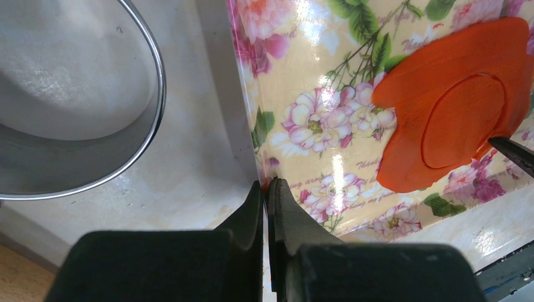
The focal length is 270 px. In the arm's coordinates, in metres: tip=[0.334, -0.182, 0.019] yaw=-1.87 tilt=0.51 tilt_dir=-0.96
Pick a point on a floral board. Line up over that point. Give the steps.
Floral board: at (319, 47)
Where the gripper would land: (269, 183)
Error right in the picture ≈ 0.022 m
Error up in the picture ≈ 0.072 m
Picture right, in the arm's axes = (cos(yaw), sin(yaw)) = (cos(-1.87), sin(-1.87)) = (-0.295, -0.956)
Picture up, in the arm's axes = (-sin(yaw), cos(yaw)) = (0.956, -0.295)
Move = error right × picture right + error up × picture up = 0.022 × (-0.295, -0.956) + 0.072 × (0.956, -0.295) = (0.062, -0.042) m
Target = tip + move = (0.334, -0.182) + (0.062, -0.042) = (0.396, -0.224) m
Length of the move = √(0.062² + (-0.042)²) = 0.075 m
Lined up to begin with (within 0.02 m)? 0.075 ≥ 0.02, so no
